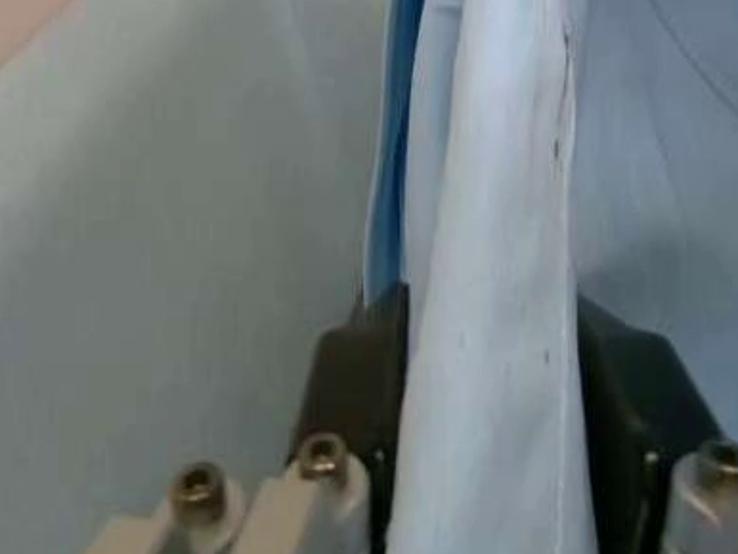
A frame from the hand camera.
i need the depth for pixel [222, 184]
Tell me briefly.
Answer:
From where the picture was taken, pixel [222, 184] is about 24.1 inches away.
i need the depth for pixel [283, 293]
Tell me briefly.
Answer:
From where the picture was taken, pixel [283, 293] is about 27.2 inches away.
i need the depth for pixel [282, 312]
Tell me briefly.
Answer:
From where the picture was taken, pixel [282, 312] is about 27.0 inches away.
